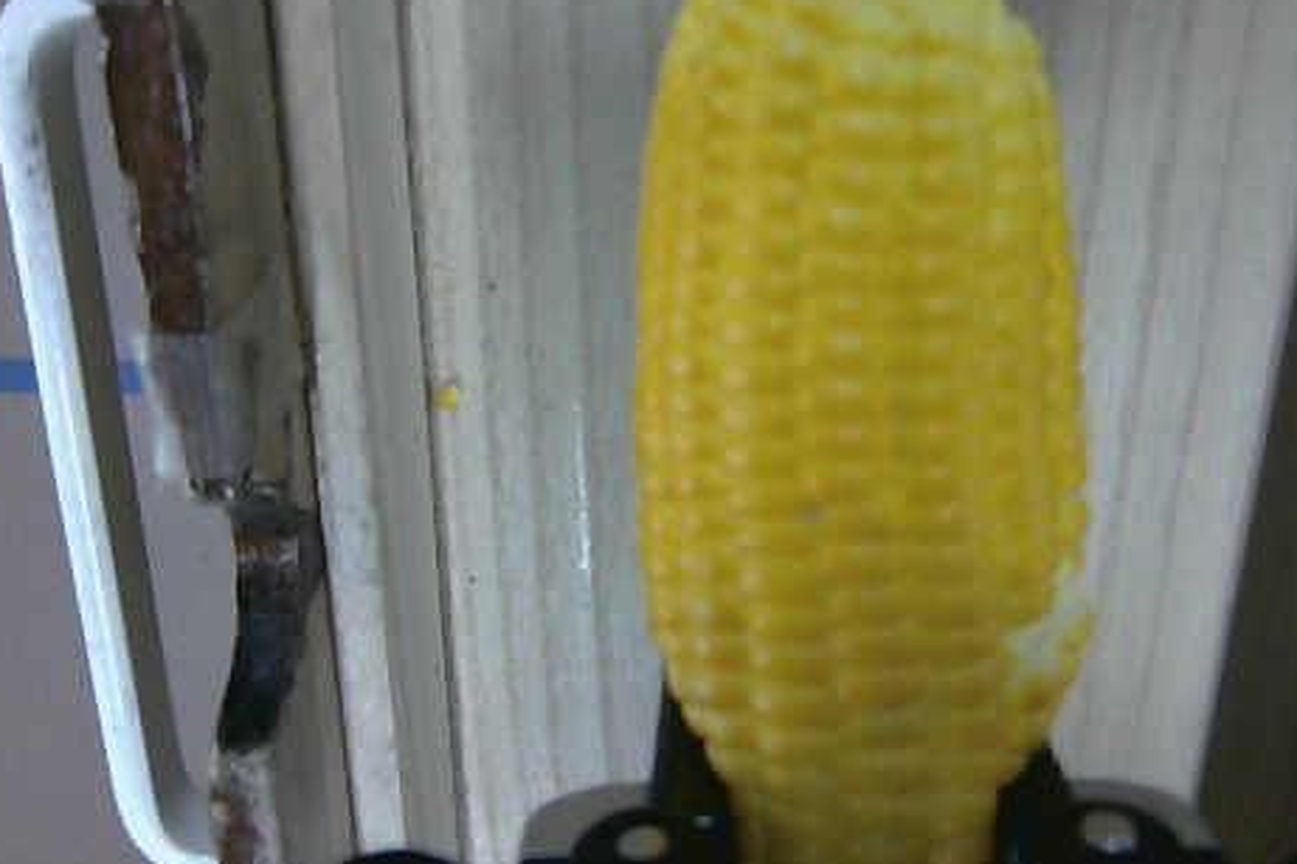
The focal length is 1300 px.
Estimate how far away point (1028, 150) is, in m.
0.125
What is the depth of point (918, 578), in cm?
12.0
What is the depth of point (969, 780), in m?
0.122
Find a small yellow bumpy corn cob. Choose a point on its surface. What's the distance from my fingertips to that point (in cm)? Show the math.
Where the fingertips would meet: pixel (834, 726), depth ≈ 16.0 cm
Small yellow bumpy corn cob: pixel (859, 386), depth ≈ 12.0 cm
Forward = object depth - fingertip depth = 12.0 - 16.0 = -4.0 cm
Right of the fingertips ≈ -0.1 cm
Down from the fingertips ≈ -4.6 cm
Distance = √(forward² + right² + down²) = √((-4.0)² + (-0.1)² + (-4.6)²) = 6.1 cm
